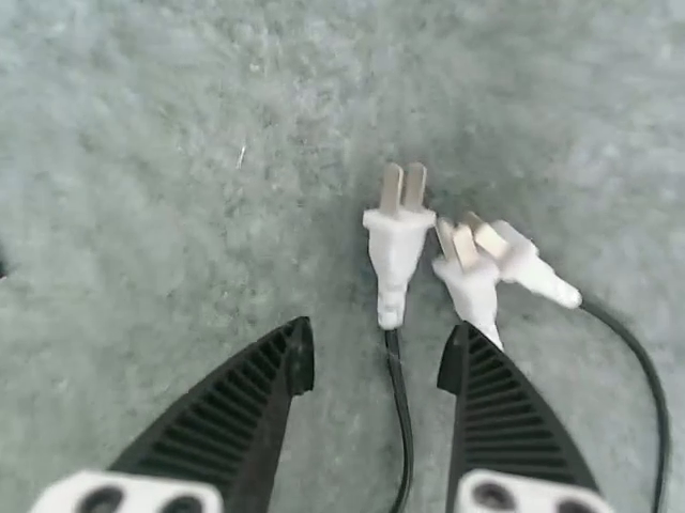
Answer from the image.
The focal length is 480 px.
Q: Roughly how much farther back than the spot at pixel 133,100 is the spot at pixel 500,181? (Unit: cm)
A: about 2.7 cm
Q: From where this photo was taken, how far away is the spot at pixel 335,461? (Unit: cm)
A: about 17.2 cm
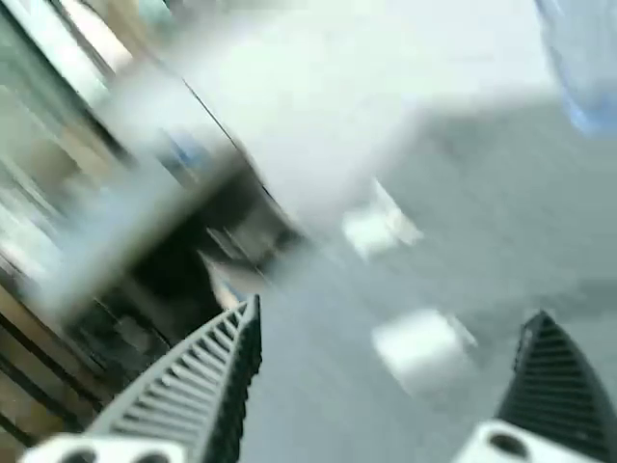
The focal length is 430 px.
Q: Roughly how much farther back than the spot at pixel 595,407 is the spot at pixel 217,68? (Unit: cm)
A: about 83.1 cm
Q: From where this photo was taken, how far away is the spot at pixel 203,57? (Unit: cm)
A: about 93.0 cm
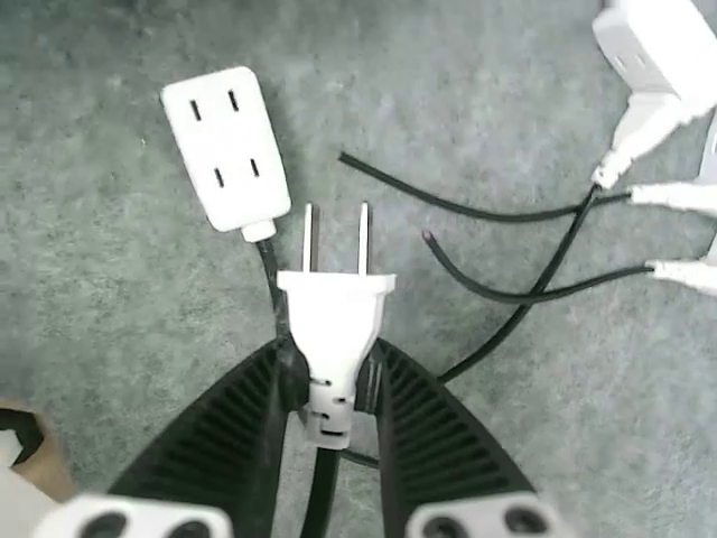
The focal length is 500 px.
Q: Roughly how much farther back than the spot at pixel 378,117 is the spot at pixel 449,297? (Unit: cm)
A: about 2.9 cm
Q: From where this photo was taken, how far away is the spot at pixel 90,165? (Unit: cm)
A: about 17.4 cm
